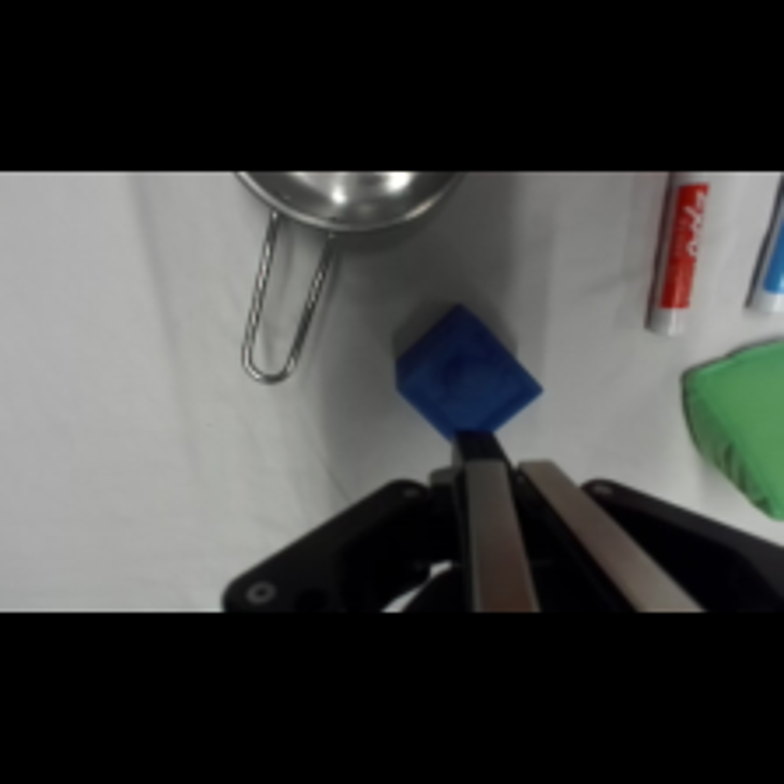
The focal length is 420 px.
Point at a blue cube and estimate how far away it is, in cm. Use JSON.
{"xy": [460, 376], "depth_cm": 22.3}
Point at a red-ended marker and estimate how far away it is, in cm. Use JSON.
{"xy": [691, 190], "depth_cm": 22.9}
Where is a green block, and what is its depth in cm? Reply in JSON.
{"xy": [736, 404], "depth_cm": 25.9}
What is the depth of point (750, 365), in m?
0.263
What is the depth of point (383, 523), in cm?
9.8
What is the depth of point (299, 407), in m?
0.279
